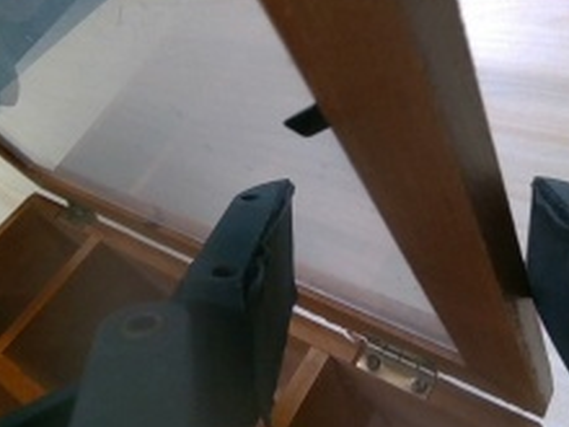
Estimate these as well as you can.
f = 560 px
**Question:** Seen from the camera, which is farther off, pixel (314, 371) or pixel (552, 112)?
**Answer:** pixel (552, 112)

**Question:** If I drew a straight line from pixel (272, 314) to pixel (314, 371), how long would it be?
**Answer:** approx. 10.0 cm

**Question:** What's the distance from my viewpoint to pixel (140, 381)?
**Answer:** approx. 6.1 cm

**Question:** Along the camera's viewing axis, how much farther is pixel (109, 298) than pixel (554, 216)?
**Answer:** approx. 18.2 cm

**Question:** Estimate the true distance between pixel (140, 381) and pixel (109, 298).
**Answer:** approx. 21.5 cm

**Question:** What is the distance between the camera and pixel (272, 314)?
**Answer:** approx. 8.1 cm

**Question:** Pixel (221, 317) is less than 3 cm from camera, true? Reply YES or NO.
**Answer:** NO

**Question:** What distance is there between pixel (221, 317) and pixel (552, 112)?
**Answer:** approx. 23.8 cm

